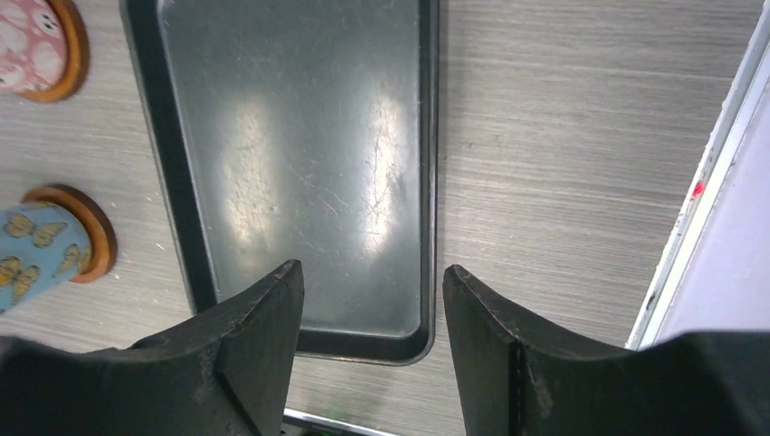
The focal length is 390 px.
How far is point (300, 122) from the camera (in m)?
0.324
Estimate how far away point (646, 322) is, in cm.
32.8
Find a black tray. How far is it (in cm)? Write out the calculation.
Location: (287, 84)
Endpoints: (162, 182), (435, 182)
Apparent size = 435 - 162 = 273 px
Actual size: about 23.7 cm
Depth = focal length * actual size / apparent size = 390 * 23.7 / 273 = 33.9 cm
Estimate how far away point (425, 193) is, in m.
0.326
